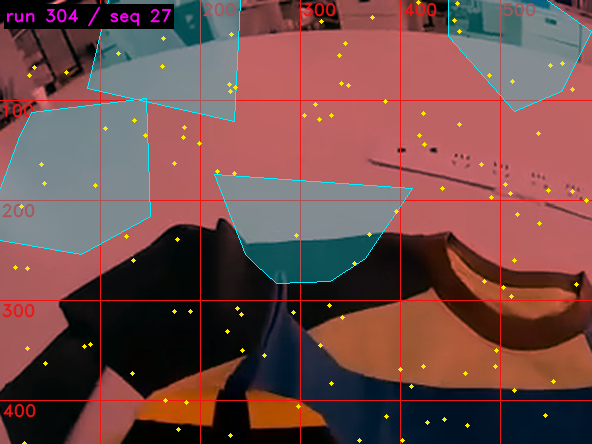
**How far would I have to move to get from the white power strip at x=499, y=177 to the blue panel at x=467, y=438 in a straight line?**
23.3 centimeters or so.

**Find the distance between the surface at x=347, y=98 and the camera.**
The depth is 44.7 centimeters.

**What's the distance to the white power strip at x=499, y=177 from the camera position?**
The depth is 27.8 centimeters.

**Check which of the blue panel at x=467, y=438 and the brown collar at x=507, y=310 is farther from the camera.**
I think the brown collar.

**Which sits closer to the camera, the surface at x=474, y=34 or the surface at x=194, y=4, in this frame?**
The surface at x=194, y=4, it seems.

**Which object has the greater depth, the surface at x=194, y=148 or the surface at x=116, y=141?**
The surface at x=116, y=141 is farther.

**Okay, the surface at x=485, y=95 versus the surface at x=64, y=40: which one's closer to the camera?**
Closer: the surface at x=485, y=95

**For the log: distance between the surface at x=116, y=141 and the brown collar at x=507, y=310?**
About 56.1 centimeters.

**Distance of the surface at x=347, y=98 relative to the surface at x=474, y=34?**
roughly 404.0 centimeters

